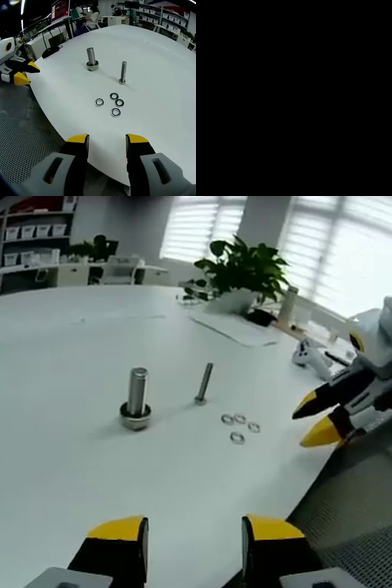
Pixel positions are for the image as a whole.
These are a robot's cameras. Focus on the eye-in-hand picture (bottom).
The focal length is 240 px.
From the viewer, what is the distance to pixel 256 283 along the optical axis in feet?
3.15

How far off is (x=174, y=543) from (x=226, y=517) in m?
0.06

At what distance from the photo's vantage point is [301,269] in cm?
227.4

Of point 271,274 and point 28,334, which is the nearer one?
point 28,334

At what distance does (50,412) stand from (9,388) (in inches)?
3.71

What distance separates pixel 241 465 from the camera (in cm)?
25.4

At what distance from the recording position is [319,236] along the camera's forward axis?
2.00 m

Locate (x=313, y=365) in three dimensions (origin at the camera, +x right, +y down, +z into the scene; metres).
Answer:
(0.325, -0.080, 0.599)

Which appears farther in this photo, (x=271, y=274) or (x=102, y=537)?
(x=271, y=274)

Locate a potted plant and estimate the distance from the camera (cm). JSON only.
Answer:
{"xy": [243, 269], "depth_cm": 91.6}

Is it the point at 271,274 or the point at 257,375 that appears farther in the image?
the point at 271,274

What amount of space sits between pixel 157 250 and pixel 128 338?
4044mm

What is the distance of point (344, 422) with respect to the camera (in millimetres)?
231

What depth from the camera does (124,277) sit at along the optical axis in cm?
271.7

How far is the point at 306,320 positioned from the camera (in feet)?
4.88

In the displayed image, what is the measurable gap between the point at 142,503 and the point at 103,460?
0.06m

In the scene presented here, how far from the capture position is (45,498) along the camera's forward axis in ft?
0.52

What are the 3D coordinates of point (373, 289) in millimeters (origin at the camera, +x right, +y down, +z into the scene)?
(1821, -1118, 1779)
